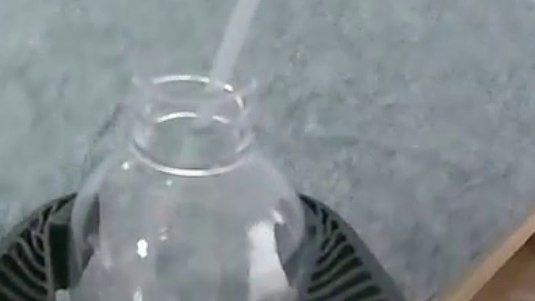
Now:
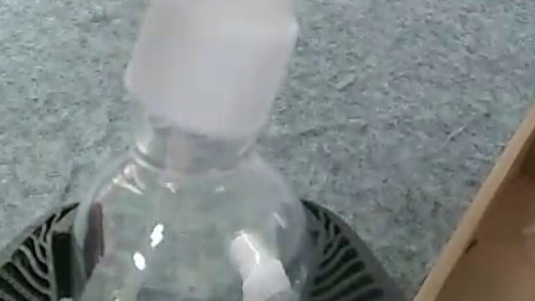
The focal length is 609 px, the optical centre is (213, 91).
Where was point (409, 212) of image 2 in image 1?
[412, 245]
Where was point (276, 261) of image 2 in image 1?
moved
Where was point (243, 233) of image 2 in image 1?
moved
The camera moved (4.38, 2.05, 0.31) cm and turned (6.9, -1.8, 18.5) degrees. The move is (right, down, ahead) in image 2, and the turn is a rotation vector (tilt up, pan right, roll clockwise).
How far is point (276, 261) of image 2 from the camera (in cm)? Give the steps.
Match in image 1: it moved, so can't triangulate
Depth ≈ 10.7 cm
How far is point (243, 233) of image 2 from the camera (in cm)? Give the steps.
Match in image 1: it moved, so can't triangulate
Depth ≈ 10.8 cm
